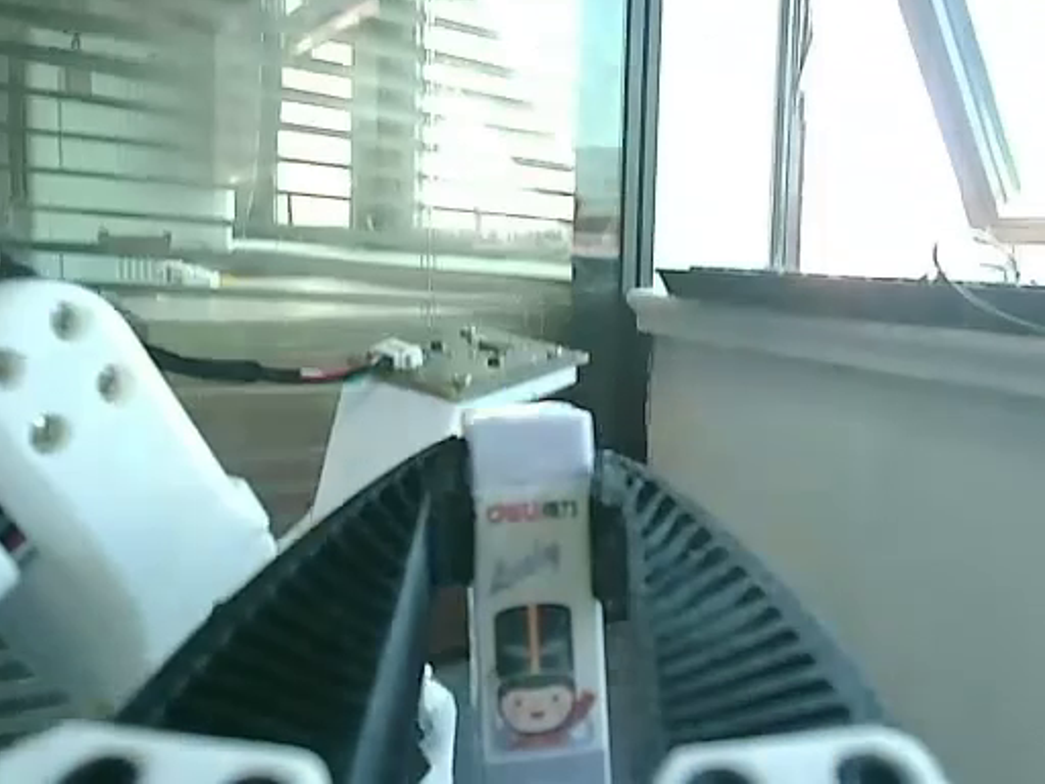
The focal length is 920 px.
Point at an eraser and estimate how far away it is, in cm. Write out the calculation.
Location: (535, 603)
Opposite edges: (473, 599), (593, 592)
Apparent size = √((593 - 473)² + (599 - 592)²) = 120 px
Actual size ≈ 1.6 cm
Depth = focal length × actual size / apparent size = 920 × 1.6 / 120 = 12.3 cm
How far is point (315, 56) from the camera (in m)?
0.659
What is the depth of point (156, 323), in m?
0.611
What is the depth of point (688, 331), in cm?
67.1
